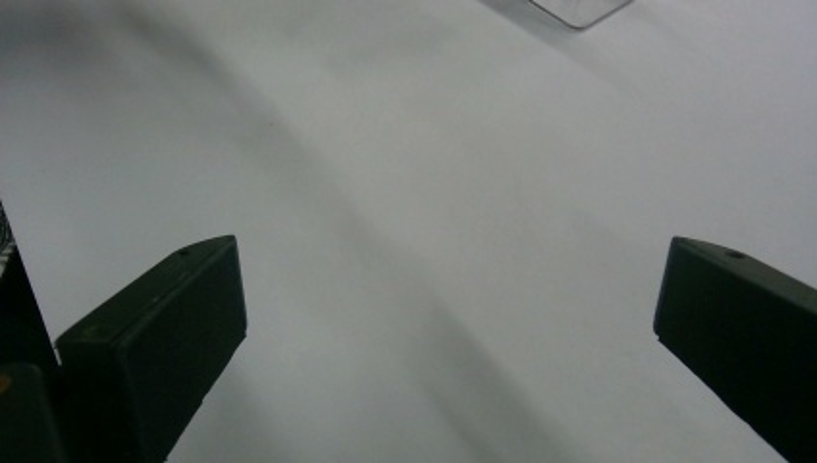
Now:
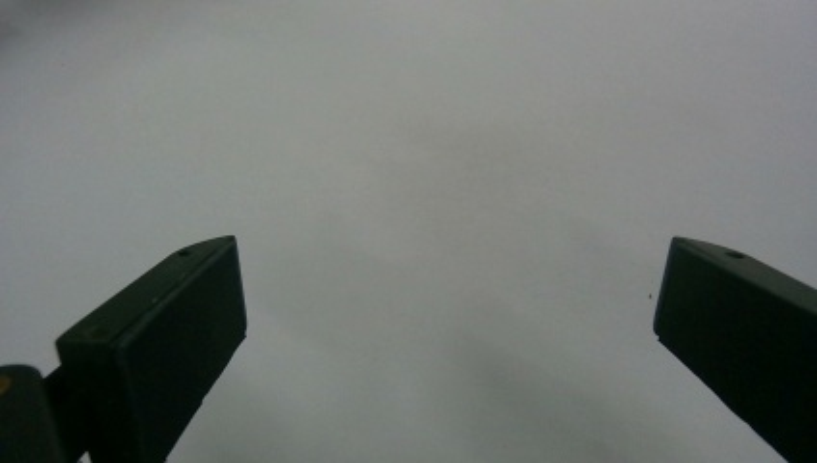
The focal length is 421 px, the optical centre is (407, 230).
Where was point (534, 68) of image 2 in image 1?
out of view
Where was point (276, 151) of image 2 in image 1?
[529, 366]
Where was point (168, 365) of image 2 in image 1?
on the gripper
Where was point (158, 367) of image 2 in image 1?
on the gripper
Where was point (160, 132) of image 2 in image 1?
[379, 272]
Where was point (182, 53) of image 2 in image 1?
[414, 156]
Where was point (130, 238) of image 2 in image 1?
[326, 433]
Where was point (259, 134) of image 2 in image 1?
[507, 326]
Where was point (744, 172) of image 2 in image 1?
out of view
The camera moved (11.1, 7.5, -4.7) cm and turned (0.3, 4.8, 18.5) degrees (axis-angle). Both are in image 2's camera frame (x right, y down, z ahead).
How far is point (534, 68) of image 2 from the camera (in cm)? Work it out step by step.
In image 1: out of view, so can't triangulate
Depth by eye ≈ 21.5 cm
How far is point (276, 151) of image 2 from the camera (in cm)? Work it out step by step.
In image 1: (529, 366)
Lens distortion: small
Without the rotation = (529, 366) rotated by (-0.3, -4.8, -18.5) degrees = (528, 326)
Disparity in x = 528 − 276 = 252 px
Pixels from centre = 528 − 407 = 121 px
Depth = (focal length × move right − pixels from centre × move ahead) / disparity = (421 × 11.1 − 121 × (-4.7)) / 252 = (4673.1 − (-568.7)) / 252 = 5241.8 / 252 = 20.8 cm
